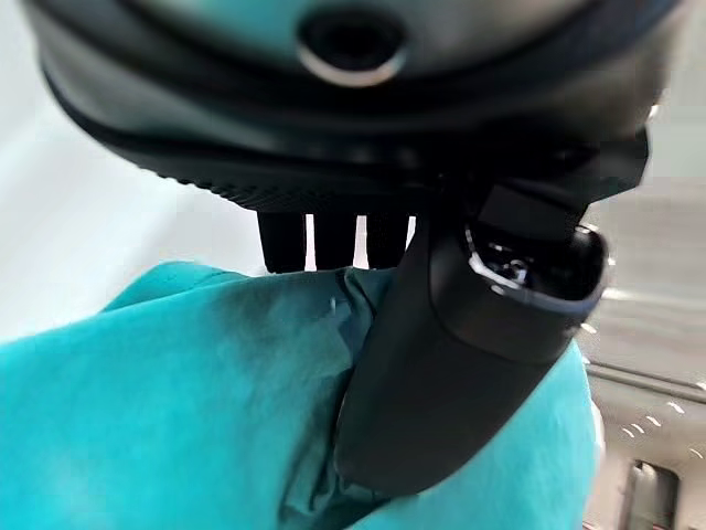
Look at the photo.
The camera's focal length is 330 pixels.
Comparing how far the spot at pixel column 98, row 40 and the spot at pixel column 451, row 239 are from the camera, the nearer is the spot at pixel column 98, row 40.
From where the picture was taken, the spot at pixel column 450, row 269 is about 6.2 cm away.
The range from the camera to the spot at pixel column 562, row 412 is 10.8 cm.
From the camera's viewpoint, the farther of the spot at pixel column 596, row 269 and the spot at pixel column 224, row 341 is the spot at pixel column 224, row 341.
Seen from the camera, the spot at pixel column 146, row 421 lies at a depth of 9.3 cm.
The distance separating the spot at pixel column 451, row 239 and the spot at pixel column 450, row 269 is roughly 0.6 cm.
